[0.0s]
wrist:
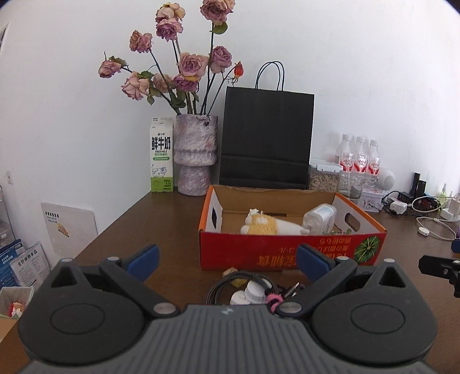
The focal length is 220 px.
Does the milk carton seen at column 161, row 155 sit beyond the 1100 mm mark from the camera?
No.

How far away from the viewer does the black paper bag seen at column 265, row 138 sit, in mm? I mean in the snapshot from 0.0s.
579

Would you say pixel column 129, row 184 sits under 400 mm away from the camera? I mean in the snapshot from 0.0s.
No.

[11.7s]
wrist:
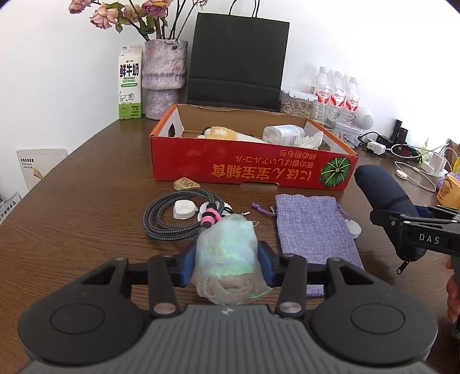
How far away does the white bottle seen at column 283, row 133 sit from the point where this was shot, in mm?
372

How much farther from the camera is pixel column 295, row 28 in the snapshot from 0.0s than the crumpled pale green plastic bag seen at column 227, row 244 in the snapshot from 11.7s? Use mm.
428

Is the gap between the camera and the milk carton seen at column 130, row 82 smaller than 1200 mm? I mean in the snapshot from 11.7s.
Yes.

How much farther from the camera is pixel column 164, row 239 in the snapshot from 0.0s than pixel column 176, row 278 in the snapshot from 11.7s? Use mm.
308

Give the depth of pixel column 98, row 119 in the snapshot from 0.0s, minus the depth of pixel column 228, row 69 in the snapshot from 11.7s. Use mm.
187

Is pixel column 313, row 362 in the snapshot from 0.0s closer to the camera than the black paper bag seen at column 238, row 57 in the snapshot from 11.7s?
Yes.

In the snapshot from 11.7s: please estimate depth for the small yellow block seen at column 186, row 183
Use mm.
292

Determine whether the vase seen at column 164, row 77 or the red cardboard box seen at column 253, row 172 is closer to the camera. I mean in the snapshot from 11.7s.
red cardboard box

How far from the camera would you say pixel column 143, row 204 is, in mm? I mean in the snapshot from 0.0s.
557

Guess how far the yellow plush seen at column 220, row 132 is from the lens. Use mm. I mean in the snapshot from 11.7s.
341

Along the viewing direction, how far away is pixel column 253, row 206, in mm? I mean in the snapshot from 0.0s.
525

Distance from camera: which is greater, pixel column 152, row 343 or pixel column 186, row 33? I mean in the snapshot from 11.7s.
pixel column 186, row 33

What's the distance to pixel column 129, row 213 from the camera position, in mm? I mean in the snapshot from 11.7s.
245

